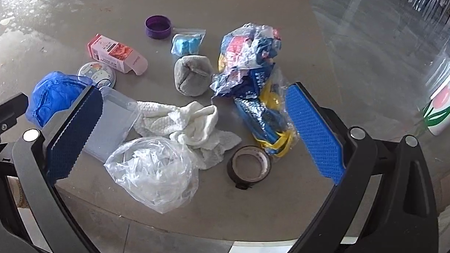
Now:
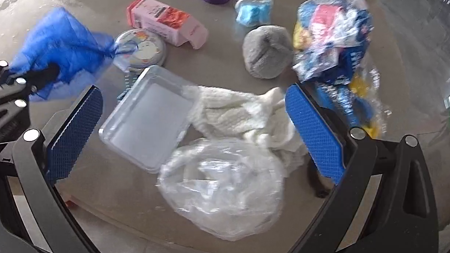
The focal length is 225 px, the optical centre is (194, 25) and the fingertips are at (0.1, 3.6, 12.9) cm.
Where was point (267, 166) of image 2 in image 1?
[180, 154]
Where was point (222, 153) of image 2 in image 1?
[148, 145]
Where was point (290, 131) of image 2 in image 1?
[205, 133]
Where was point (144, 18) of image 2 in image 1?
[100, 52]
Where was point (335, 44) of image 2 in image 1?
[239, 67]
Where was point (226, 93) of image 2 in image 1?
[155, 105]
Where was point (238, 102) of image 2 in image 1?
[165, 112]
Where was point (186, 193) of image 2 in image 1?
[122, 170]
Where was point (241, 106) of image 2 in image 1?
[167, 115]
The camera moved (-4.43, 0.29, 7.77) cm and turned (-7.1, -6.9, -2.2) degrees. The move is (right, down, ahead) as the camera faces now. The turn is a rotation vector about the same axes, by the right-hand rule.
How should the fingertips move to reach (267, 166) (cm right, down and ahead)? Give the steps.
Same point in image 1: (180, 154)
Lens distortion: too large to triangulate
Depth by eye ≈ 12.2 cm
Right of the camera ≈ 4.9 cm
Down from the camera ≈ 9.3 cm
From the fingertips = (right, down, depth) - fingertips = (4.9, 9.3, 12.2) - (0.1, 3.6, 12.9) = (4.8, 5.7, -0.7) cm
Is that point where the fingertips would close? no
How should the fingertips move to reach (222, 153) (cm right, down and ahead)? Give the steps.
Same point in image 1: (148, 145)
Lens distortion: too large to triangulate
Depth by eye ≈ 13.5 cm
Right of the camera ≈ 1.9 cm
Down from the camera ≈ 8.8 cm
From the fingertips = (right, down, depth) - fingertips = (1.9, 8.8, 13.5) - (0.1, 3.6, 12.9) = (1.8, 5.2, 0.6) cm
Is that point where the fingertips would close? no
